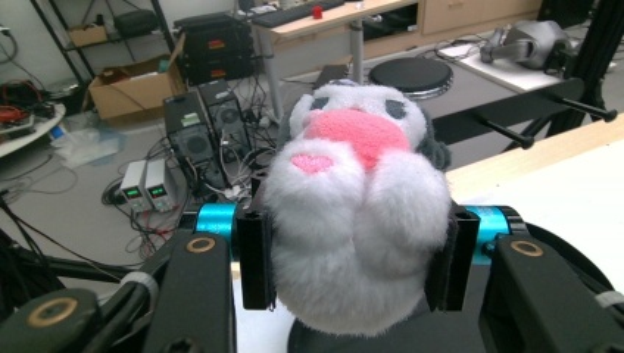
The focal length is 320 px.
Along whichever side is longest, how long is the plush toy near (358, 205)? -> 7 centimeters
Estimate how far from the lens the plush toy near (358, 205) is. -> 7 centimeters
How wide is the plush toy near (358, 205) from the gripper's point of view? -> 5 centimeters
